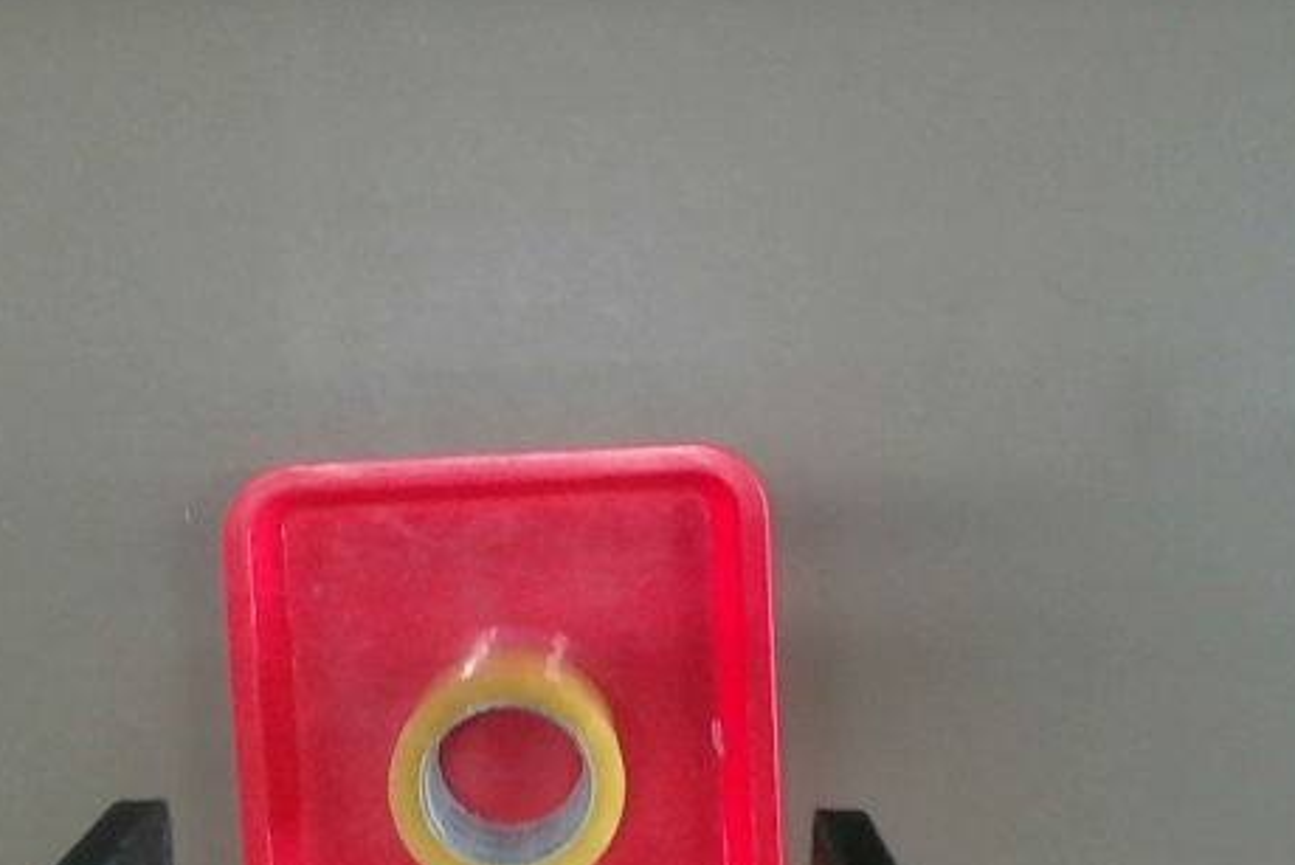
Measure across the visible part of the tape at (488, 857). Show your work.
Physical span ≈ 11.0 cm
Edges: (389, 777), (623, 777)
Apparent span = 623 − 389 = 234 px
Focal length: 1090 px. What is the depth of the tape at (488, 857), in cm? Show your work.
Depth = focal length × physical span / apparent span = 1090 × 11.0 / 234 = 51.2 cm
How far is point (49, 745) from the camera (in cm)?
56.0
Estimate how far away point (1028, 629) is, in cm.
56.4
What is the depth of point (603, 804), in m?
0.514
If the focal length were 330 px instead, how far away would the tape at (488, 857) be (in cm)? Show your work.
Depth = focal length × physical span / apparent span = 330 × 11.0 / 234 = 15.5 cm
